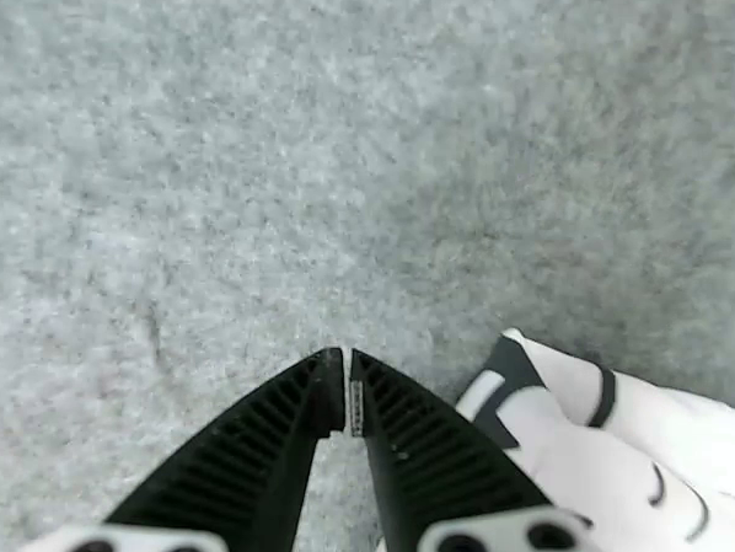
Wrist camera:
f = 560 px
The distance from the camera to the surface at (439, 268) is 140 millimeters.
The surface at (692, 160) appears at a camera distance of 135 millimeters.
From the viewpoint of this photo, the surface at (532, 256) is 141 millimeters away.
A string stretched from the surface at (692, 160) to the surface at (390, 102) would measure 74 millimeters.
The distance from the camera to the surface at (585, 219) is 138 millimeters.
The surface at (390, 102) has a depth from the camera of 127 millimeters.
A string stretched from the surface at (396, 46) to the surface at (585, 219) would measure 62 millimeters.
